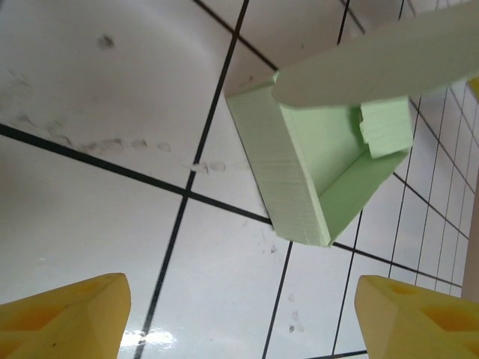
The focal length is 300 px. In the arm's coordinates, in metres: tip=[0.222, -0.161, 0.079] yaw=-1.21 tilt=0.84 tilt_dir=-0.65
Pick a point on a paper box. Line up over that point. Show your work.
Paper box: pixel (323, 127)
Spot straight below the gripper: (143, 245)
Error right in the picture: about 0.151 m
Error up in the picture: about 0.069 m
Picture right, in the arm's axes = (cos(yaw), sin(yaw)) = (cos(-1.21), sin(-1.21)) = (0.353, -0.936)
Picture up, in the arm's axes = (-sin(yaw), cos(yaw)) = (0.936, 0.353)
Move = error right * picture right + error up * picture up = 0.151 * (0.353, -0.936) + 0.069 * (0.936, 0.353) = (0.118, -0.117) m
Goal = tip + move = (0.222, -0.161) + (0.118, -0.117) = (0.340, -0.278) m
Length of the move = sqrt(0.118^2 + (-0.117)^2) = 0.166 m
Lined up already (within 0.02 m)? 0.166 >= 0.02, so no
